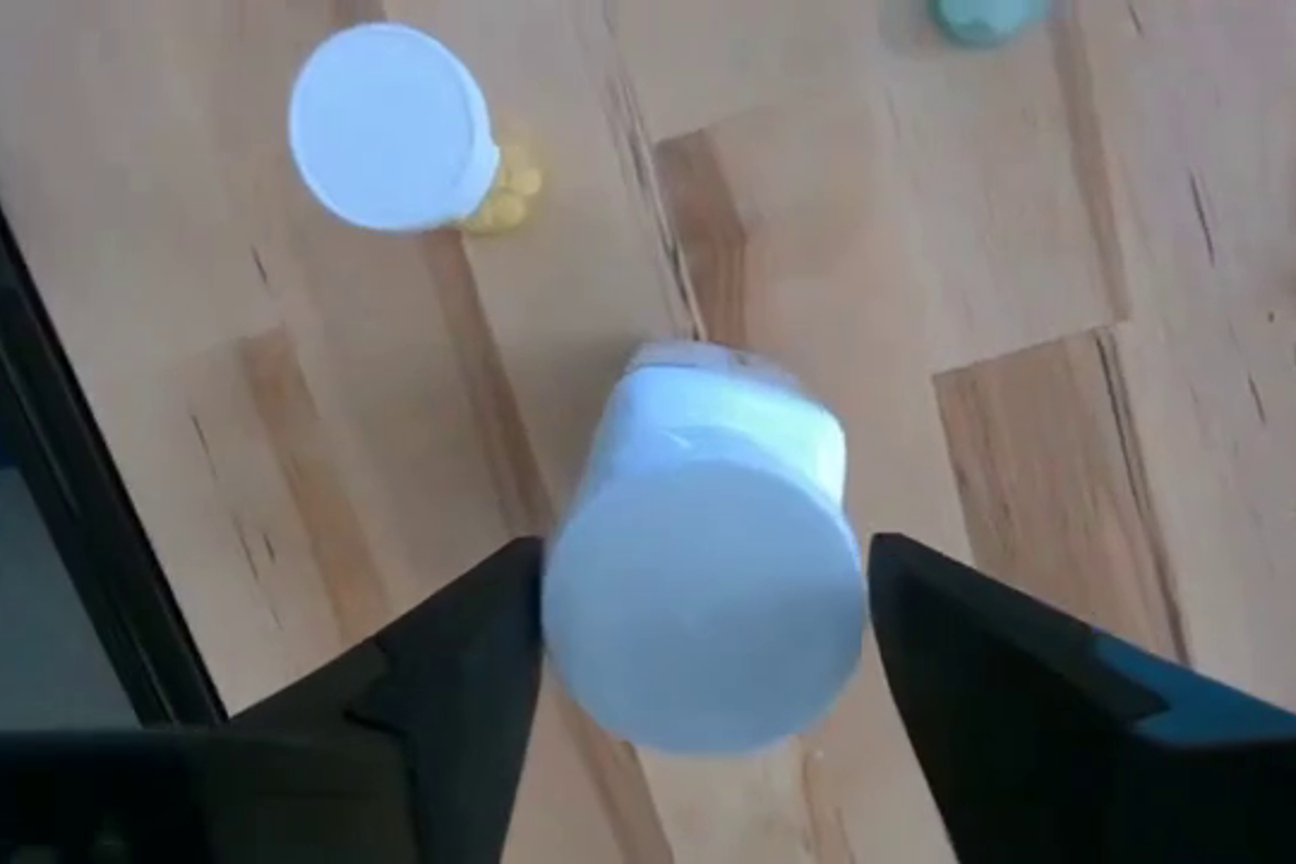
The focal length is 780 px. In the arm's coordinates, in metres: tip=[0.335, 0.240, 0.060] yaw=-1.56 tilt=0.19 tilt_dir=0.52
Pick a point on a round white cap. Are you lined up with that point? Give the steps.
Round white cap: at (704, 596)
Going straight down, the gripper lands at: (724, 567)
Offset right in the image ≈ -0.002 m
Offset up in the image ≈ 0.004 m
Image right, in the arm's axes = (cos(yaw), sin(yaw)) = (cos(-1.56), sin(-1.56)) = (0.011, -1.000)
Image up, in the arm's axes = (-sin(yaw), cos(yaw)) = (1.000, 0.011)
Move = offset right · image right + offset up · image up = -0.002 · (0.011, -1.000) + 0.004 · (1.000, 0.011) = (0.004, 0.002) m
New position = tip + move = (0.335, 0.240) + (0.004, 0.002) = (0.339, 0.242) m
Distance to move = √(0.004² + 0.002²) = 0.004 m
Lined up (within 0.02 m)? 0.004 < 0.02, so yes
